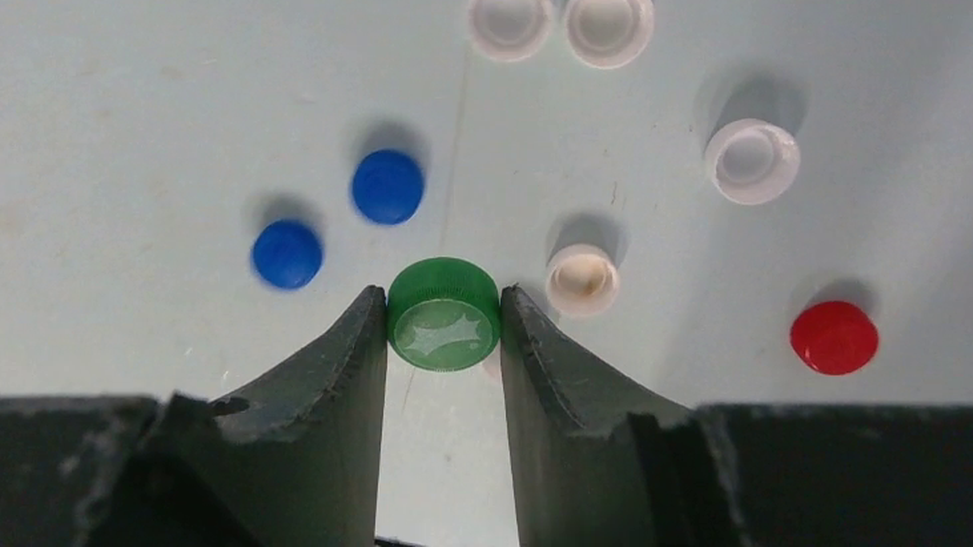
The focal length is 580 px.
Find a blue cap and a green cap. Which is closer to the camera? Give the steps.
Blue cap: at (389, 184), depth ~ 23.4 cm
Green cap: at (443, 300), depth ~ 13.9 cm
Compare the depths: 13.9 < 23.4
Closer to the camera: green cap
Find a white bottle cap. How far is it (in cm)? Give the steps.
Position in the image: (754, 155)
Opposite edges: (710, 141), (792, 182)
Span in pixels = sqrt((792 - 710)**2 + (182 - 141)**2) = 92 px
Physical span ~ 3.4 cm
Depth = focal length * physical span / span in pixels = 580 * 3.4 / 92 = 21.4 cm
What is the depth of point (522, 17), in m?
0.209
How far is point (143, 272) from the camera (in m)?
0.272
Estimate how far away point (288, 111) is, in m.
0.235
